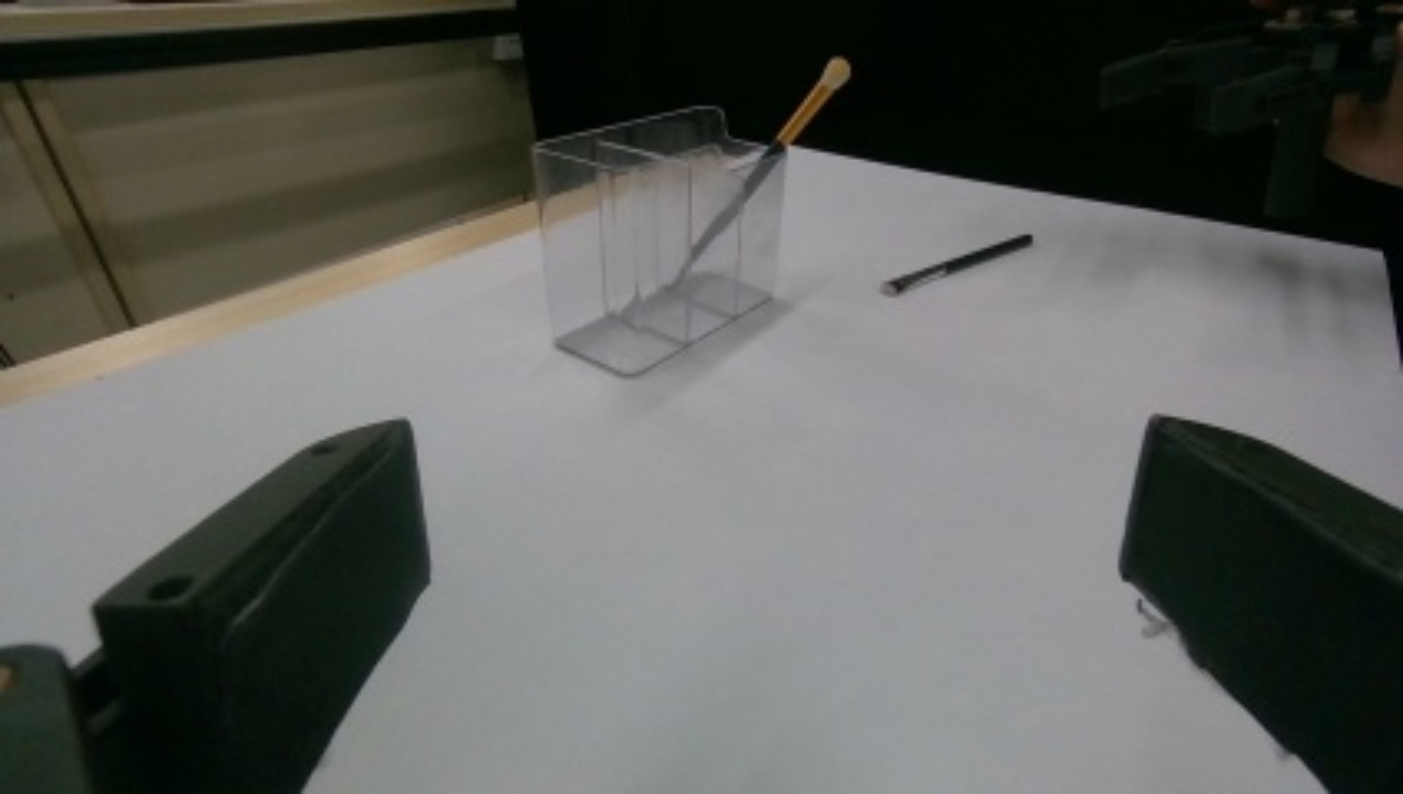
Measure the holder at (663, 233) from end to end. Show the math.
True span ≈ 12.4 cm
Opposite edges: (652, 116), (678, 349)
Span in pixels = √((678 - 652)² + (349 - 116)²) = 234 px
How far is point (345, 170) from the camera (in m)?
1.504
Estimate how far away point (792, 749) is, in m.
0.186
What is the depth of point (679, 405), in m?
0.325
